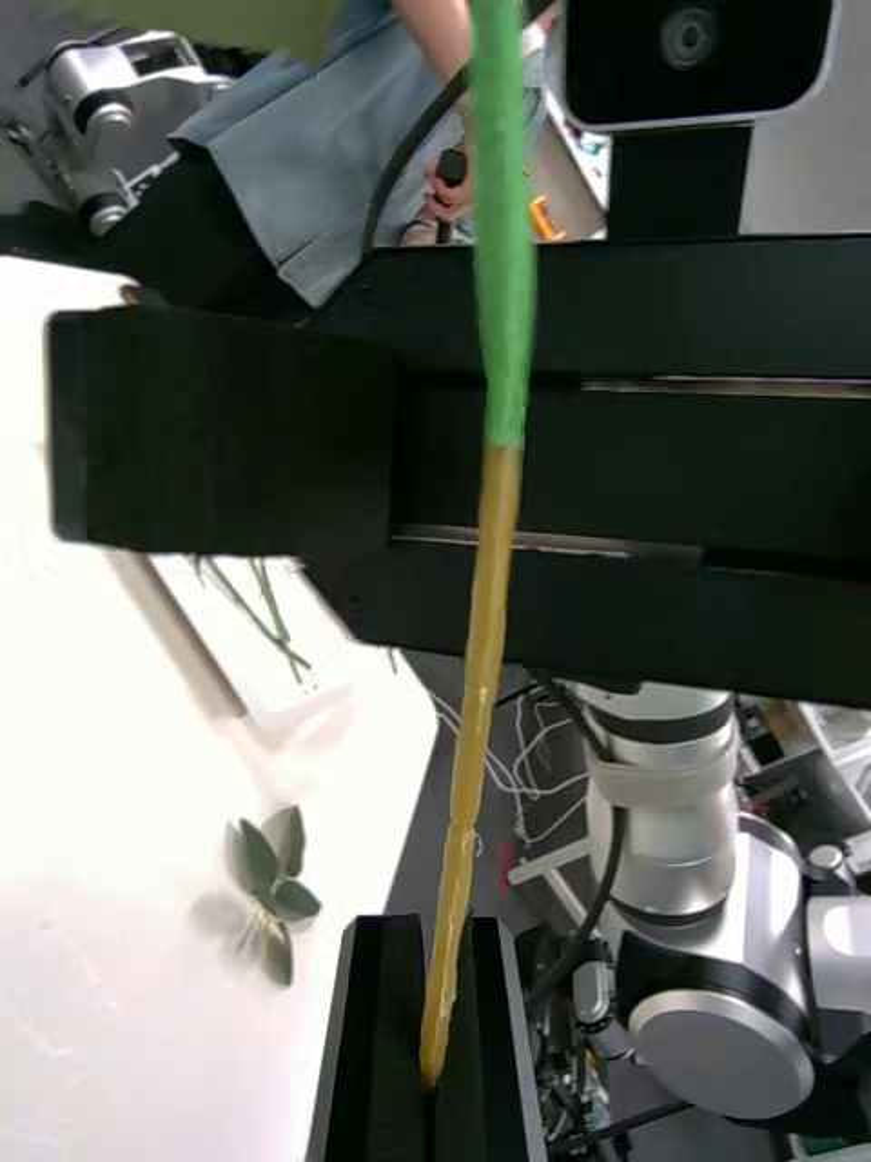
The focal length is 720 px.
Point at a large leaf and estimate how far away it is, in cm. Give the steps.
Position in the image: (291, 897)
Opposite edges: (295, 882), (299, 918)
Apparent size = sqrt((299 - 295)**2 + (918 - 882)**2) = 36 px
Real size ~ 2.8 cm
Depth = focal length * real size / apparent size = 720 * 2.8 / 36 = 56.0 cm
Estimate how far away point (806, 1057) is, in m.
0.33
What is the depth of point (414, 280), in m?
0.11
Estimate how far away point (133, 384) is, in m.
0.07
